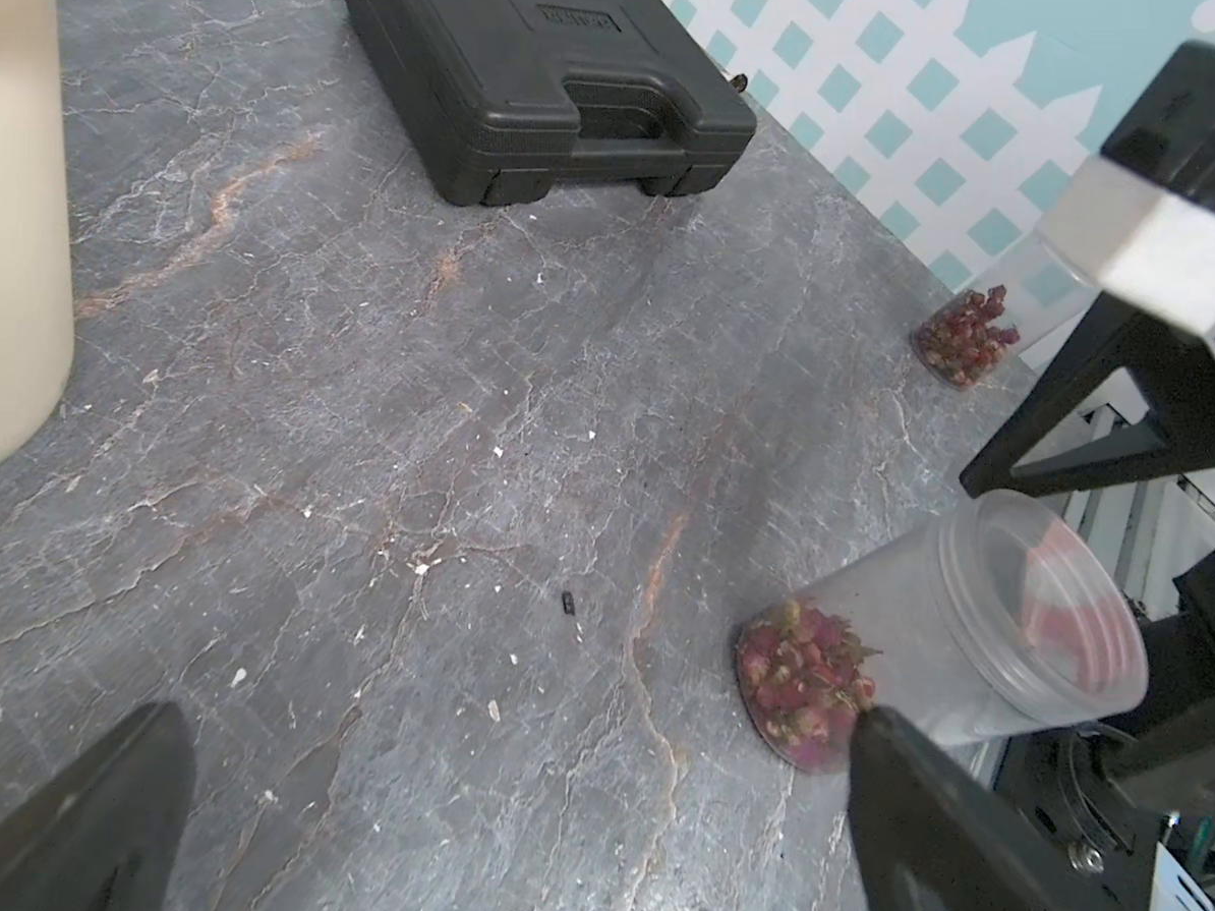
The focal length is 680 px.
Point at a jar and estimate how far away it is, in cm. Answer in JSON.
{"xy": [975, 624], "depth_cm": 20.7}
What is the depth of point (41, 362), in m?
0.210
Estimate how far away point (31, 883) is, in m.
0.068
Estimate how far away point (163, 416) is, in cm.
26.0
